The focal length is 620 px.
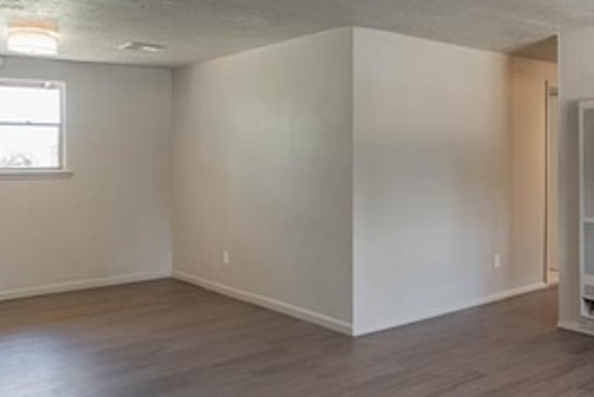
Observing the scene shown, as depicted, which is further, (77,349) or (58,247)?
(58,247)

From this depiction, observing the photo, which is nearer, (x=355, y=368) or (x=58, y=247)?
(x=355, y=368)

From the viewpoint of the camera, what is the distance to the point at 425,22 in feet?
14.9

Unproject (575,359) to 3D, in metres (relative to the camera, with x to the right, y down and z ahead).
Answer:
(1.93, 1.12, 4.10)

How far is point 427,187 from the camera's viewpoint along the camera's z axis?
5.35m

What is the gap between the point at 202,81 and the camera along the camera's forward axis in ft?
23.2

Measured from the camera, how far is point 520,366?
4064 mm

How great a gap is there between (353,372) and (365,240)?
46.4 inches

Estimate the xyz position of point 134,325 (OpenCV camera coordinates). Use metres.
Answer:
(-1.32, 1.06, 5.73)

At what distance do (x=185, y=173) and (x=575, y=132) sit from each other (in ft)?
14.8

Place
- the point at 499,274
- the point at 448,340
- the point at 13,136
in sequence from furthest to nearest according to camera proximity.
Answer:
the point at 13,136 > the point at 499,274 > the point at 448,340

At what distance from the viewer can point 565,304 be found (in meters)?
4.86

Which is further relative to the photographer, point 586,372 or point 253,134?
point 253,134

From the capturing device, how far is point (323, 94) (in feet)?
17.0

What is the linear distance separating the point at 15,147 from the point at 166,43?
221cm

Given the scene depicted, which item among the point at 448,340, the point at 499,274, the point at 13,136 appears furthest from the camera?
the point at 13,136

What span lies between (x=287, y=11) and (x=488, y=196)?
269 cm

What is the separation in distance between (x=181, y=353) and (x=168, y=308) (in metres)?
1.49

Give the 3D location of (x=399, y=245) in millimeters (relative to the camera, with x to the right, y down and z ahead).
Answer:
(894, 390, 5219)

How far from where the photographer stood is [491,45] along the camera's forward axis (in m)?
5.37

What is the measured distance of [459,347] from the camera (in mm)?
4540

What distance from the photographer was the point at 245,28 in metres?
5.08

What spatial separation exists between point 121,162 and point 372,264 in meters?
3.71
